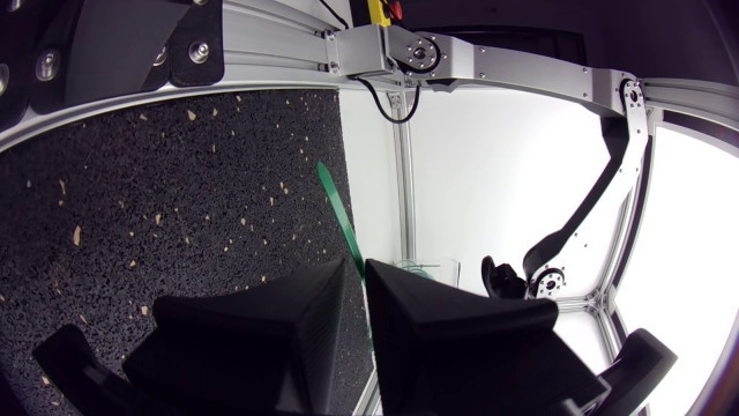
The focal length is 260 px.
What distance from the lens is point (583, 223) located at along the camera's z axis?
0.21 meters

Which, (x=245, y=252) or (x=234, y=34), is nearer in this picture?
(x=234, y=34)

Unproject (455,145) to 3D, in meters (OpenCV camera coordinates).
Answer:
(0.265, -0.137, 0.678)

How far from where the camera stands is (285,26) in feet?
0.63

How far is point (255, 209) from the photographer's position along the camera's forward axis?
208mm

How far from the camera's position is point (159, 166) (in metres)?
0.12

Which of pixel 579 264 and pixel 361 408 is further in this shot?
pixel 579 264

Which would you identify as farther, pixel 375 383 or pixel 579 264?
pixel 579 264

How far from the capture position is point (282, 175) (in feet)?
0.79

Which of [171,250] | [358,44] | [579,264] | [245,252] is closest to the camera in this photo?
[171,250]

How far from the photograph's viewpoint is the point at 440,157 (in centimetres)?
70.4

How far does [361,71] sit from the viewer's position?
276 millimetres

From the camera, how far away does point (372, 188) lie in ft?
1.72

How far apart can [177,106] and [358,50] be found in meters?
0.21

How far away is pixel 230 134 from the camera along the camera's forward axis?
17.8cm

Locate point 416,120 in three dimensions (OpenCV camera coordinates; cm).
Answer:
(15.8, -20.4, 69.1)

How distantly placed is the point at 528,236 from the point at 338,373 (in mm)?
661

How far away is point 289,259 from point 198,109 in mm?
166

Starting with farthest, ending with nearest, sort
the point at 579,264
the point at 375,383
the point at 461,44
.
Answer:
the point at 579,264, the point at 375,383, the point at 461,44

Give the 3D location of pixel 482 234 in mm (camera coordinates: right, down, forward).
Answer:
(376, 119, 733)

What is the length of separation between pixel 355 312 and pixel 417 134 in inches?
19.56

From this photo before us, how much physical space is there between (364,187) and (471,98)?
0.40 metres

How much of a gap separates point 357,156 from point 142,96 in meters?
0.37
